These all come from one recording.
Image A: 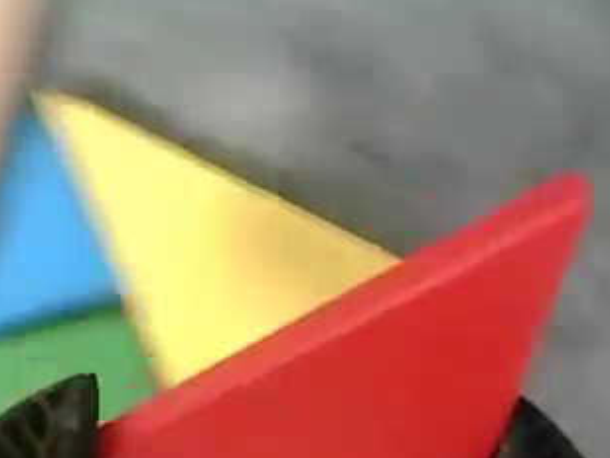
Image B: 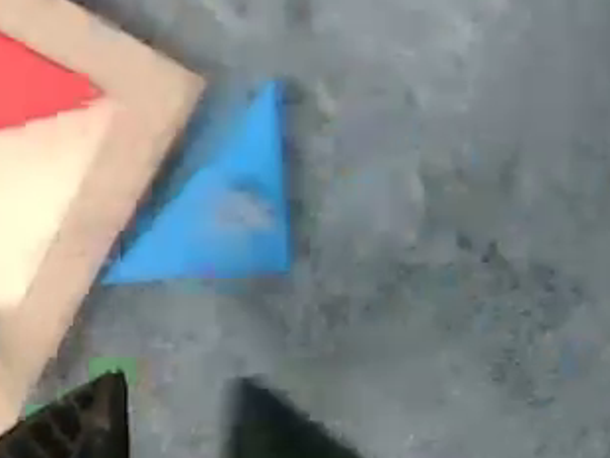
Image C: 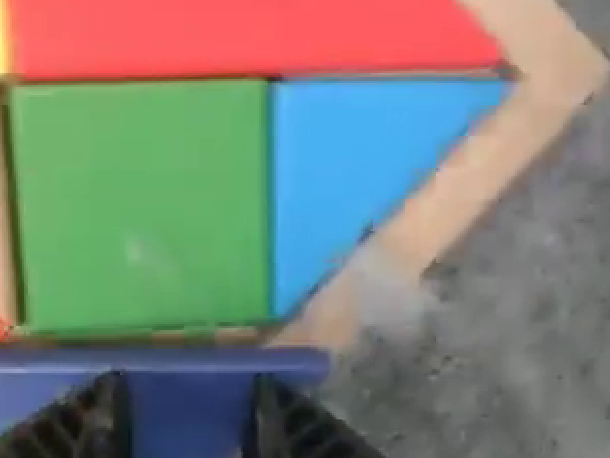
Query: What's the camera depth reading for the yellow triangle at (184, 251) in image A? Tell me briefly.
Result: 163 mm, roughly.
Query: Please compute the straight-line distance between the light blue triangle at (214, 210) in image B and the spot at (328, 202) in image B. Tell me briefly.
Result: Somewhere around 23 mm.
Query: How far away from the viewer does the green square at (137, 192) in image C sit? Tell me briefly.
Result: Approximately 123 mm.
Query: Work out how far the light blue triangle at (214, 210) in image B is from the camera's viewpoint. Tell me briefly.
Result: Depth: 161 mm.
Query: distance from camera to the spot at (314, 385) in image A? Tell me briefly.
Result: I'd estimate 110 mm.
